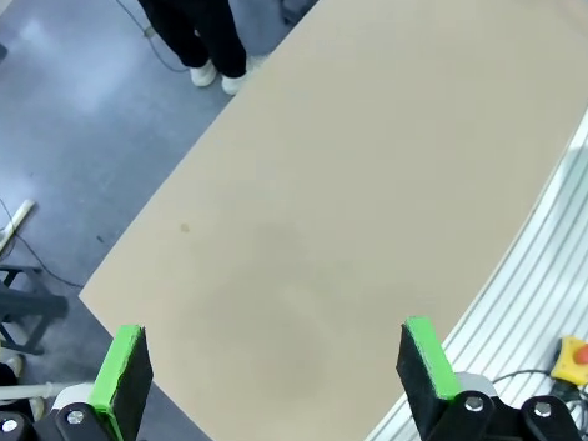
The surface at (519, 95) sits 77.6 cm from the camera.
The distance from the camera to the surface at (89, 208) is 196.8 cm.
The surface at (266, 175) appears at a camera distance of 84.0 cm.
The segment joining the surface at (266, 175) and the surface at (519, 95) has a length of 51.5 cm.
